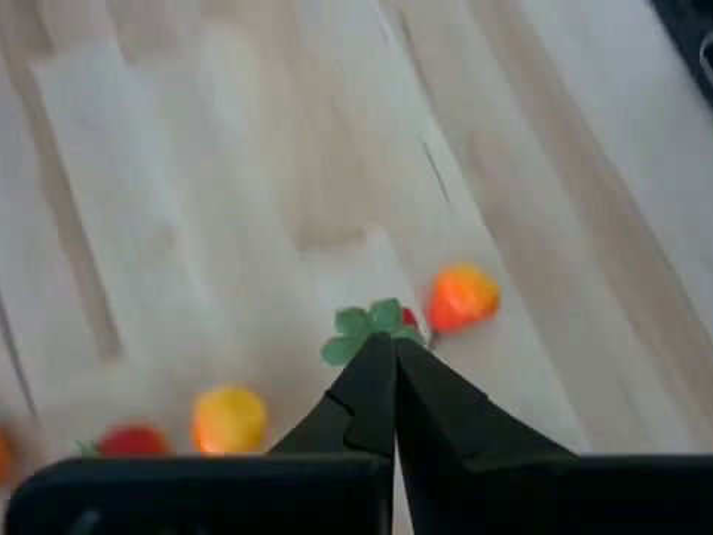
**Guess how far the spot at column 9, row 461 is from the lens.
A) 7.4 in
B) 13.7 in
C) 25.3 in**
A)

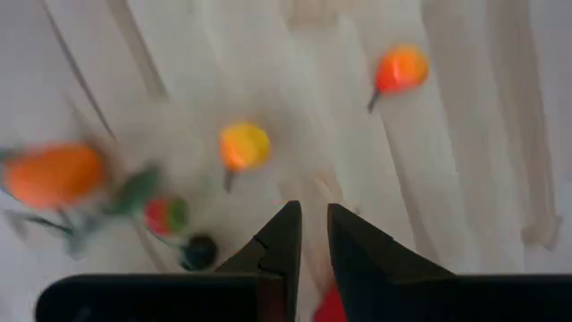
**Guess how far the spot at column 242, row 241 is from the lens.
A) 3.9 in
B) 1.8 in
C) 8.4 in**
C)

